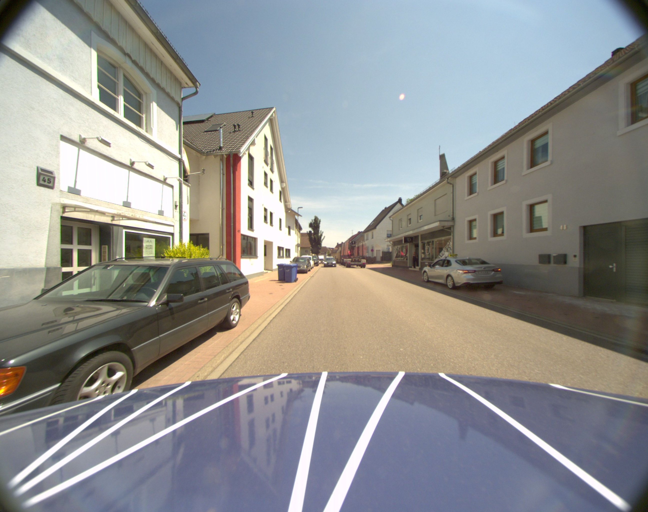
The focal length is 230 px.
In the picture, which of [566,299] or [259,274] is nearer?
[566,299]

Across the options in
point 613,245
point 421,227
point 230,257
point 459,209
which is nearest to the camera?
point 613,245

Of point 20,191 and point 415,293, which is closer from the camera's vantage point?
point 20,191

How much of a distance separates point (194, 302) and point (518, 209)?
12.7 meters

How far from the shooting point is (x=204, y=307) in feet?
12.4

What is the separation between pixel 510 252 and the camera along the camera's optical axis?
34.6 feet

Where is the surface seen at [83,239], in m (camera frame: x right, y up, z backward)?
(-5.84, 0.47, -5.50)

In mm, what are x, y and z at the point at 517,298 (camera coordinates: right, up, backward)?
(7102, -1472, -8406)

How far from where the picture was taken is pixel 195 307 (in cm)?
360

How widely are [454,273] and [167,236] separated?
11.1 meters

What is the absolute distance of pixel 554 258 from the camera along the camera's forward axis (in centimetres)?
842

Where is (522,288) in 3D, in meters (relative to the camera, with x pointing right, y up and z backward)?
(8.56, -1.29, -9.87)

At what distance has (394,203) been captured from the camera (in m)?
45.6

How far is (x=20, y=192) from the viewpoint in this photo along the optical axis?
3912 mm

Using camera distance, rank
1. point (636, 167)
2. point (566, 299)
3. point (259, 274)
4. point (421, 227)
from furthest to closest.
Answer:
point (421, 227)
point (259, 274)
point (566, 299)
point (636, 167)

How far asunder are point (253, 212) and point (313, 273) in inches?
324

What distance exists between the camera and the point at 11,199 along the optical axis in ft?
12.5

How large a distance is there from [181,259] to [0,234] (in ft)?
11.9

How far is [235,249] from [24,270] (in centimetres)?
888

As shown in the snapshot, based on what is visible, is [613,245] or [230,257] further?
[230,257]

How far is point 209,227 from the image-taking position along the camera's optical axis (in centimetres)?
1306

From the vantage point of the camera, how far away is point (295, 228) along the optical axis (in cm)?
3105

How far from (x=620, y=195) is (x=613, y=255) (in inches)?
68.8
